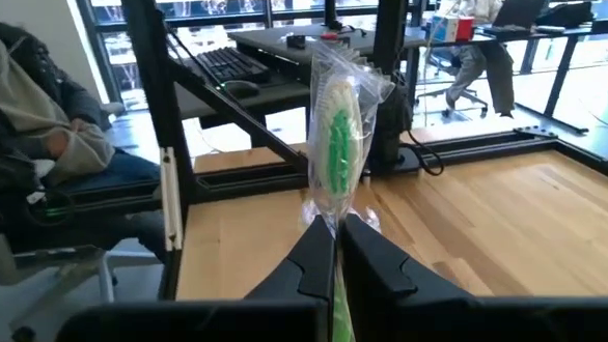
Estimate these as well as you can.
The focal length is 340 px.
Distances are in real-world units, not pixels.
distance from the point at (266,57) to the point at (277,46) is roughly 7cm
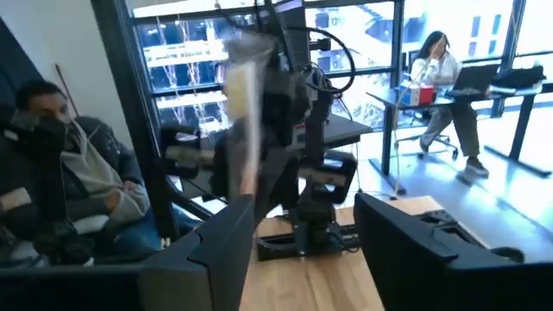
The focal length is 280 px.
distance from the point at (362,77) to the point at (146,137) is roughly 344cm
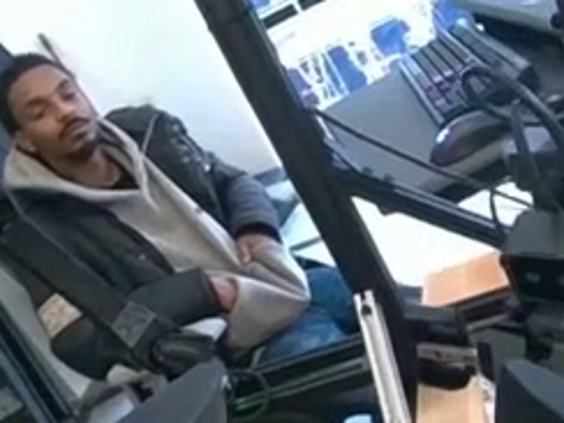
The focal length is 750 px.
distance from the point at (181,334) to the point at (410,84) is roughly 73cm
